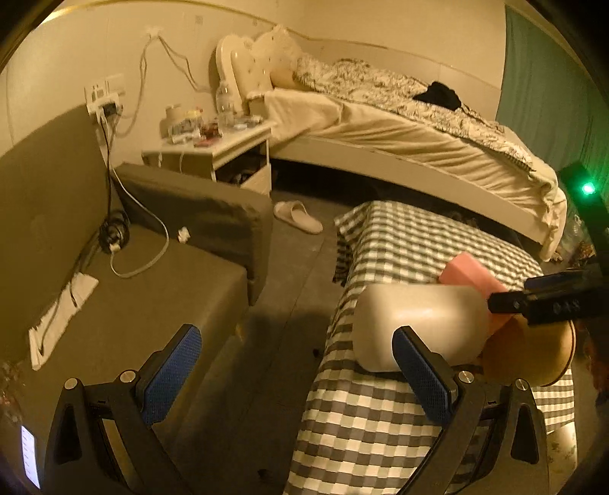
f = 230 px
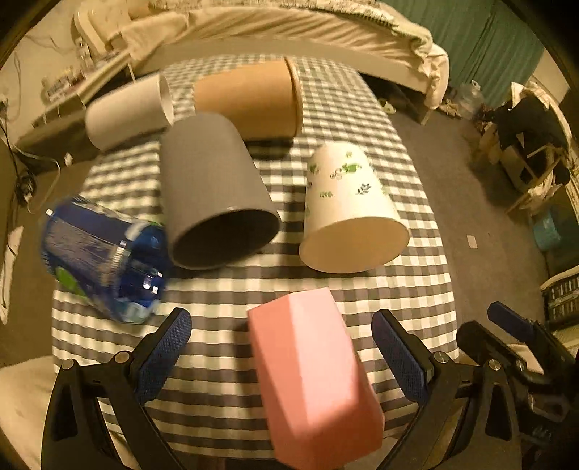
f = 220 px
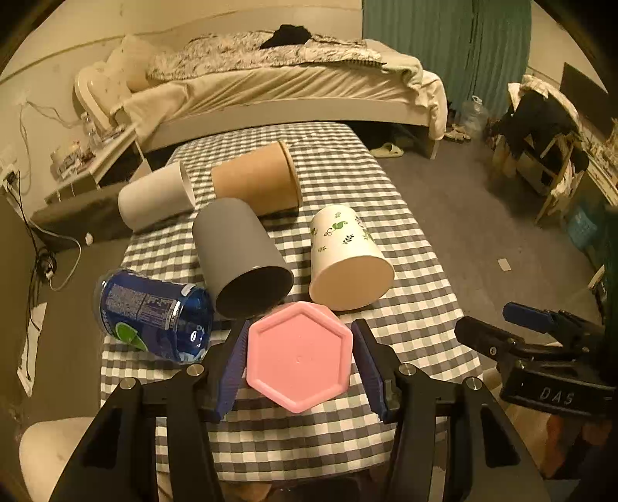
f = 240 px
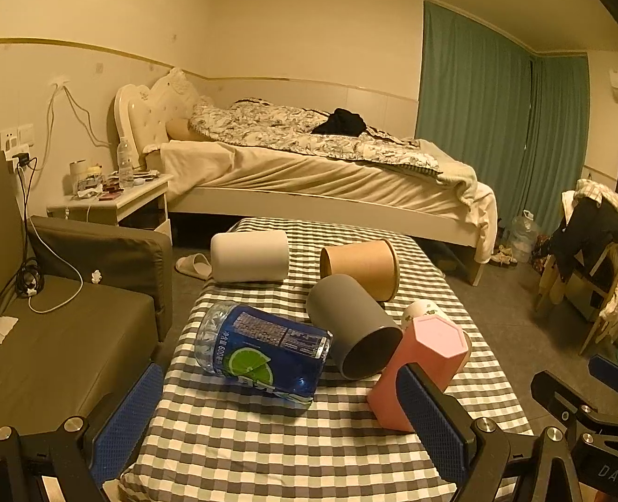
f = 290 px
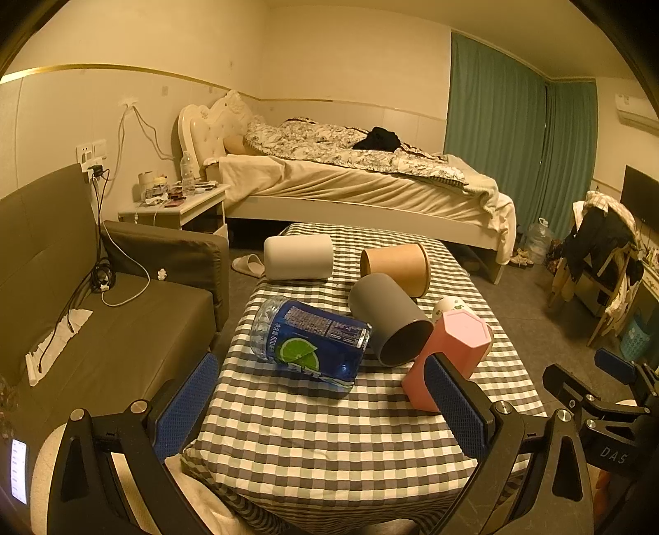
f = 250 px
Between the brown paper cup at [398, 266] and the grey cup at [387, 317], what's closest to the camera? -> the grey cup
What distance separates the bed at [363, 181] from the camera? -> 125.5 cm
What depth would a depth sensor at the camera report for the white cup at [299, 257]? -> 36.7 cm
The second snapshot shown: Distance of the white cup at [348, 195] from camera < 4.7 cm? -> no
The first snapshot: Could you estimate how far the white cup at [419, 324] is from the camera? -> 13.3 cm
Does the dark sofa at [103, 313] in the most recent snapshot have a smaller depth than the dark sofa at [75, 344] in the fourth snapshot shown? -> no
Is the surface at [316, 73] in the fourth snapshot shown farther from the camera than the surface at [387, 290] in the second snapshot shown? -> yes
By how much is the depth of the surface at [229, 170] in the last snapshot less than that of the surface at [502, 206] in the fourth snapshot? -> 164.0 cm
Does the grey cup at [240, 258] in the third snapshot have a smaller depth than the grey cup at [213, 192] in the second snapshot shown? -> no
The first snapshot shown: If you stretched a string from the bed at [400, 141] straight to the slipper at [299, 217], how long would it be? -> 61.3 cm
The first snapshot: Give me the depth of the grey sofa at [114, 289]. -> 43.8 cm
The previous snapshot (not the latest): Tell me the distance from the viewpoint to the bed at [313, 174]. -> 133.1 cm
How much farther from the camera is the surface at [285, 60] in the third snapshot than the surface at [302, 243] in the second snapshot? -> 73.1 cm
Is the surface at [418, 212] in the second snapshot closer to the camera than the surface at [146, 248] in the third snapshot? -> yes
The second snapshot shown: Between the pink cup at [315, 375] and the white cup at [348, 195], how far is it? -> 9.4 cm
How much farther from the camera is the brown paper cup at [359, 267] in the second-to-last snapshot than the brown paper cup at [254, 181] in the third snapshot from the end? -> 11.3 cm
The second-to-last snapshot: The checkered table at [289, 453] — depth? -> 18.2 cm
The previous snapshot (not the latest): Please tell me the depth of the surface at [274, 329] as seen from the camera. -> 22.4 cm
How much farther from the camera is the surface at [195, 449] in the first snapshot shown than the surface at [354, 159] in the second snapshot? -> 31.4 cm
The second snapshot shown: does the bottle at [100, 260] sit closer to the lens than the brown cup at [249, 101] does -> yes
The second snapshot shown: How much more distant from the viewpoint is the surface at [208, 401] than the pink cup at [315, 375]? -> 3.0 cm
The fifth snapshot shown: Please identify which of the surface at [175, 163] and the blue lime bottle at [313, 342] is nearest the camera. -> the blue lime bottle at [313, 342]
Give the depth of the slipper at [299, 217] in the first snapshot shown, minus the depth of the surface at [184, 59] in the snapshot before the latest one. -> -64.2 cm
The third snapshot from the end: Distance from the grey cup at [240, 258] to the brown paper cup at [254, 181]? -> 10.0 cm
